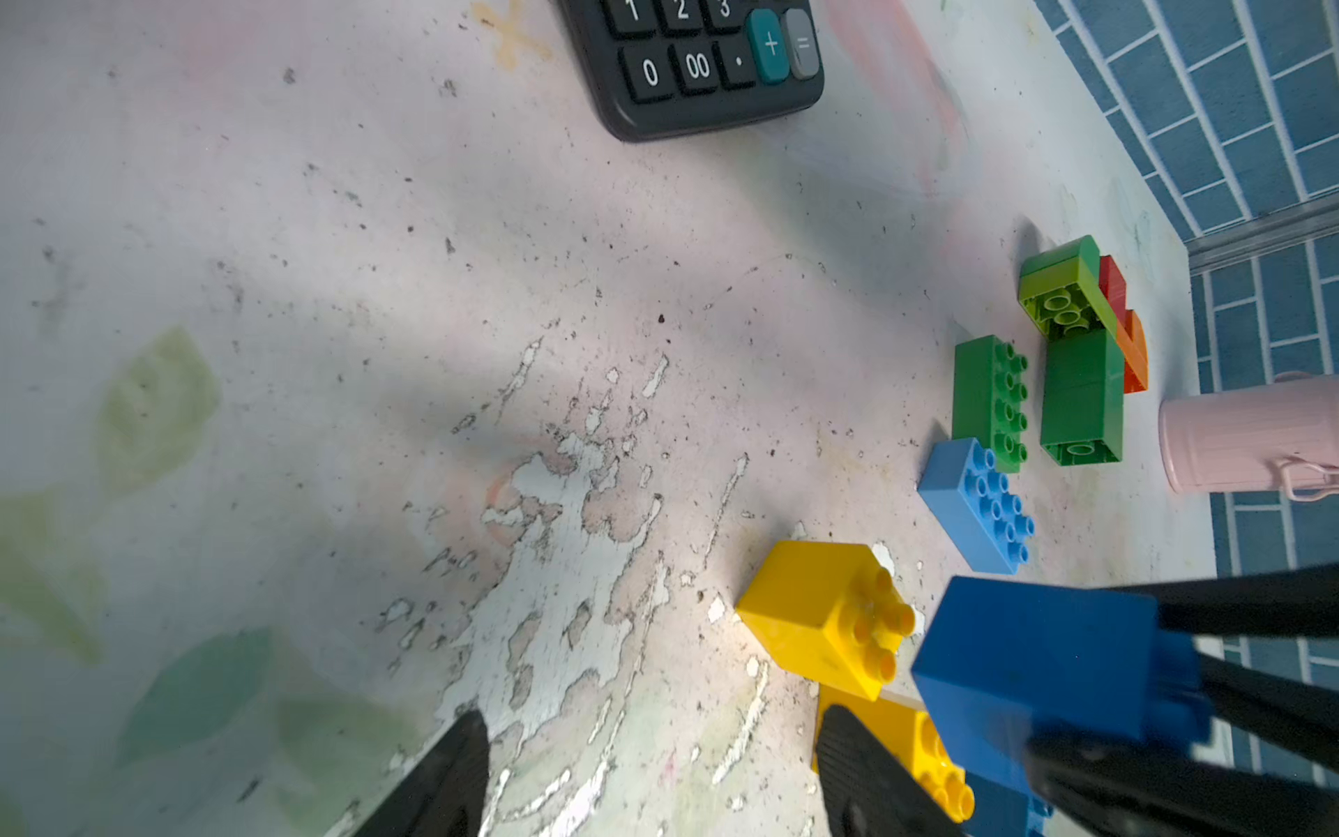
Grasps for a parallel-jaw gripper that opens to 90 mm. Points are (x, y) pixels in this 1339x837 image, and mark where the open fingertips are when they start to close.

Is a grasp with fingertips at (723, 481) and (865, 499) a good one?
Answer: No

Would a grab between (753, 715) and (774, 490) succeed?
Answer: No

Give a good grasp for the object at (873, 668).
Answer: [[805, 718], [828, 511]]

